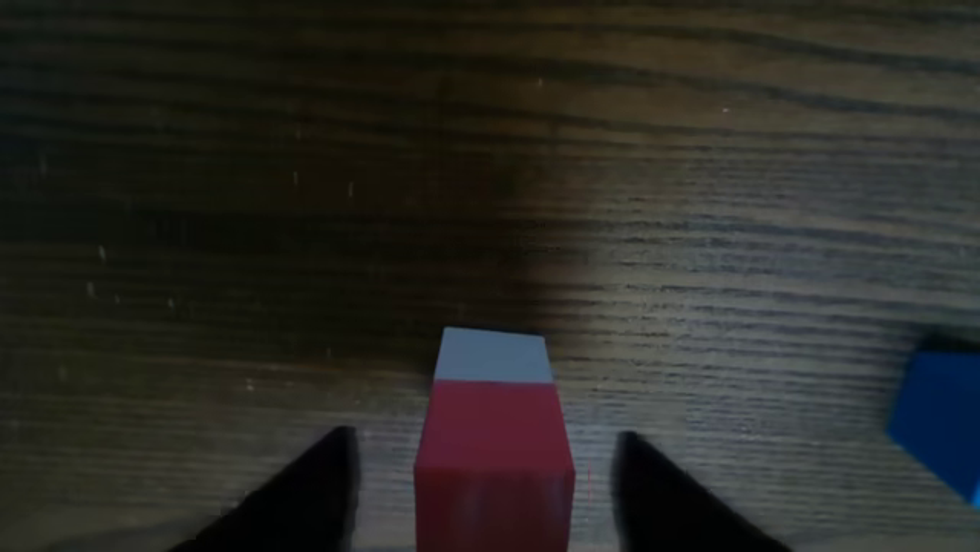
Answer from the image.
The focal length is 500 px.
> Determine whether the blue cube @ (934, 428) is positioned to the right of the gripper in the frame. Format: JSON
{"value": true}
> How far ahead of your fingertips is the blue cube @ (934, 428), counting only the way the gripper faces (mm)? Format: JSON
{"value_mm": 28}
